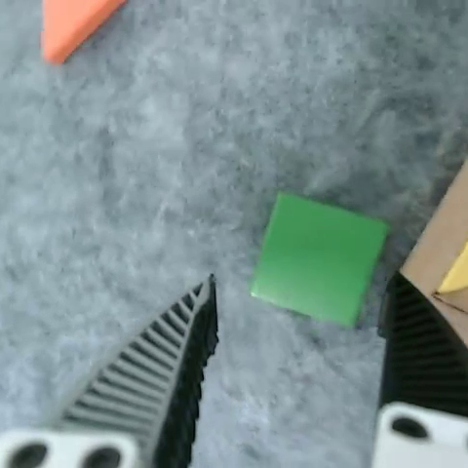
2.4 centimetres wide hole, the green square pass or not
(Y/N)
N.
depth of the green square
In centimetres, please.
~13.7 centimetres.
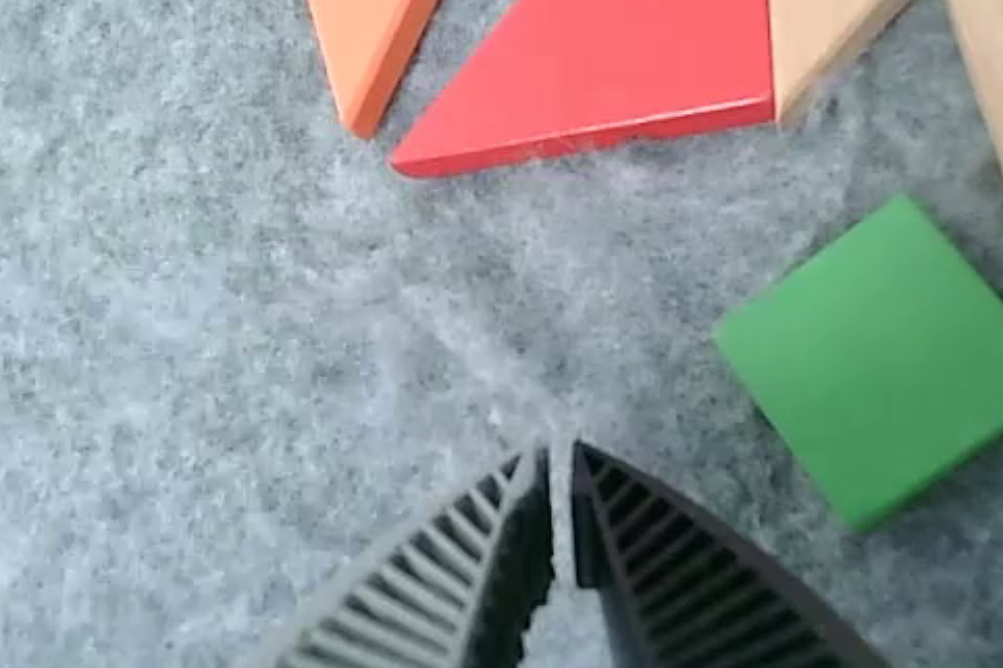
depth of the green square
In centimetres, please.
~12.6 centimetres.
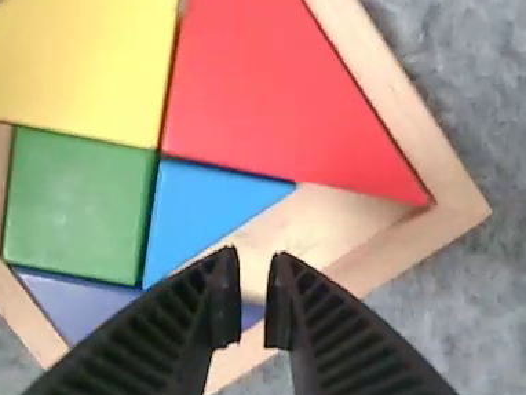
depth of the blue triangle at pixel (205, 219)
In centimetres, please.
~15.9 centimetres.
